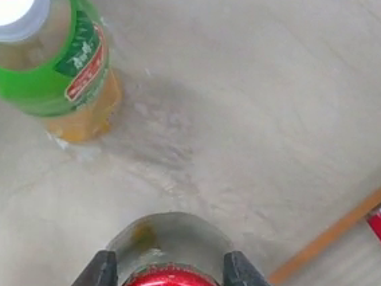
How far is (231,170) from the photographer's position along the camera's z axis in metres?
0.412

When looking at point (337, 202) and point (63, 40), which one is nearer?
point (63, 40)

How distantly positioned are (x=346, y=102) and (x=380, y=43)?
0.055 meters

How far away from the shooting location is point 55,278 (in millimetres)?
391

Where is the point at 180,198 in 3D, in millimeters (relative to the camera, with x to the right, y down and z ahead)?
(-8, 43, 406)

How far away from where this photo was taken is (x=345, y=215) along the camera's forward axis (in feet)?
1.359

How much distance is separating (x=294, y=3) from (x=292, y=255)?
198 millimetres

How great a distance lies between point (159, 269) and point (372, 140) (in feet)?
1.158

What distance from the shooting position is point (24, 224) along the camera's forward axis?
1.291 feet

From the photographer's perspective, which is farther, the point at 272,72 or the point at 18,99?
the point at 272,72

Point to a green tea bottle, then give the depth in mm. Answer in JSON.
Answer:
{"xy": [42, 43], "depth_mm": 213}

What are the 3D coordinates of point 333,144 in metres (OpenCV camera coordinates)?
(0.112, 0.002, 0.421)

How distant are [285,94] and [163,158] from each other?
0.108m

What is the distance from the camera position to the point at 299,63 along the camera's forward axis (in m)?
0.426

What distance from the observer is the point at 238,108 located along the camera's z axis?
1.370 feet

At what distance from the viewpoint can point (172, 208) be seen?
0.404m

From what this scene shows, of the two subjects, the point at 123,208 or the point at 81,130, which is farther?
the point at 123,208

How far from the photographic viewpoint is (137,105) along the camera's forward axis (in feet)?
1.349
